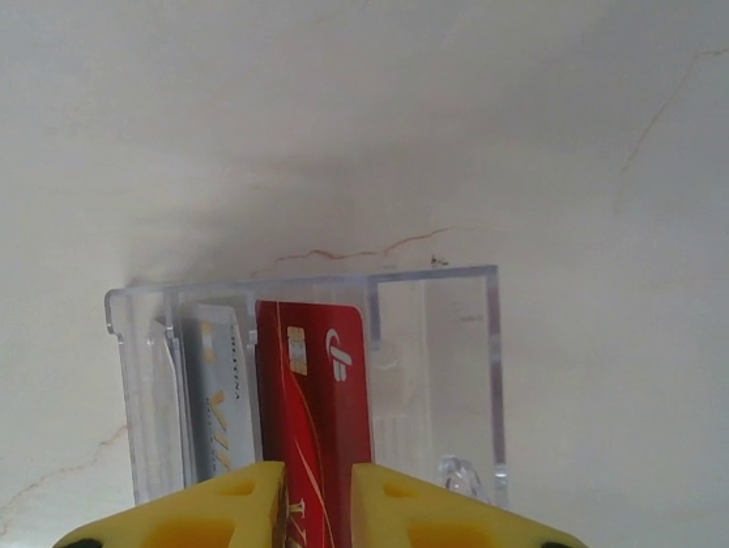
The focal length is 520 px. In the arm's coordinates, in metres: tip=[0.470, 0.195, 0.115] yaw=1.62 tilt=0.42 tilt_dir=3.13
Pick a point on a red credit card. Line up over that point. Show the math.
Red credit card: at (310, 344)
Where the gripper would land: (318, 471)
Offset right in the image ≈ -0.002 m
Offset up in the image ≈ 0.024 m
Image right, in the arm's axes = (cos(yaw), sin(yaw)) = (cos(1.62), sin(1.62)) = (-0.049, 0.999)
Image up, in the arm's axes = (-sin(yaw), cos(yaw)) = (-0.999, -0.049)
Move = offset right * image right + offset up * image up = -0.002 * (-0.049, 0.999) + 0.024 * (-0.999, -0.049) = (-0.024, -0.003) m
New position = tip + move = (0.470, 0.195) + (-0.024, -0.003) = (0.446, 0.192) m
Length of the move = sqrt((-0.024)^2 + (-0.003)^2) = 0.024 m
Lined up to begin with (within 0.02 m)? 0.024 >= 0.02, so no
